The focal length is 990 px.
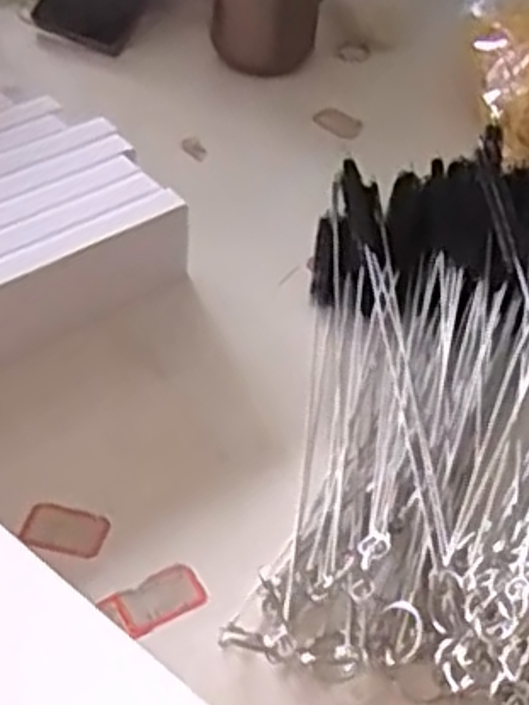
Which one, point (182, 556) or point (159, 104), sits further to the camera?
point (159, 104)

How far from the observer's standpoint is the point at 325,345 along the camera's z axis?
523 millimetres

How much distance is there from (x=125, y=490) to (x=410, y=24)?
0.454 m

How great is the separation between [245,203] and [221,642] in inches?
11.79

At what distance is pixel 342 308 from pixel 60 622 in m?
0.250

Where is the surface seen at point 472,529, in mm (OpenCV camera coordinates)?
(88, 75, 415)

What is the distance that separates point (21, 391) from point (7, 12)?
0.345 meters

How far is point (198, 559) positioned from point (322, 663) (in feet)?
0.237

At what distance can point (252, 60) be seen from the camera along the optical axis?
0.689 meters

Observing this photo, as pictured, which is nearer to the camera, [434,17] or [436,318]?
[436,318]

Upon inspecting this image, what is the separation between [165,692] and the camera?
1.070ft

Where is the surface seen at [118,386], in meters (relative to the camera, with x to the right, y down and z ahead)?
(-0.077, 0.018, 0.525)

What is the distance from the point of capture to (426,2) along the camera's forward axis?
0.752 meters

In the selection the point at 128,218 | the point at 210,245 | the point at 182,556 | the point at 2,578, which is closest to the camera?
the point at 2,578

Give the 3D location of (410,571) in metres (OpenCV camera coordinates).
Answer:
(0.063, 0.095, 0.422)

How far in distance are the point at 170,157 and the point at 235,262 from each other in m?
0.105

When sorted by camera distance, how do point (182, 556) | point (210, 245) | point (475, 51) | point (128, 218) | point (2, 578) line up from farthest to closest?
point (475, 51), point (210, 245), point (128, 218), point (182, 556), point (2, 578)

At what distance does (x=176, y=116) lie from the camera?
66.7 centimetres

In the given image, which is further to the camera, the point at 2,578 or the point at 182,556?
the point at 182,556

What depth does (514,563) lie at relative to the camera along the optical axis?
38.7 cm

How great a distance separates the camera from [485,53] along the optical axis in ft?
2.116

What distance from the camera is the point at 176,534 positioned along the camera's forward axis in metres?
0.447

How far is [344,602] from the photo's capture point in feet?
1.359
